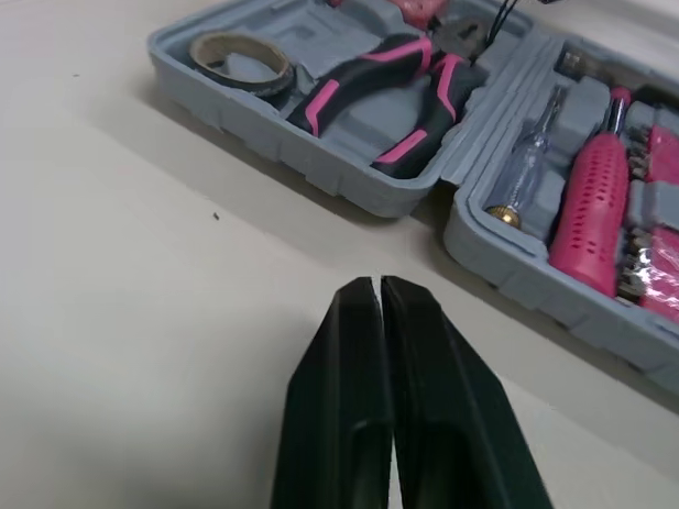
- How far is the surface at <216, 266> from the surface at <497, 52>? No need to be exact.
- ~19 centimeters
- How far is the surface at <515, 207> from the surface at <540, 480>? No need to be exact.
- ~12 centimeters
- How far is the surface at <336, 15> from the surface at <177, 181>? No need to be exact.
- ~14 centimeters
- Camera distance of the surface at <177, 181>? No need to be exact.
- ~14 centimeters
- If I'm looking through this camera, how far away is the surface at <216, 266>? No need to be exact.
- ~13 centimeters
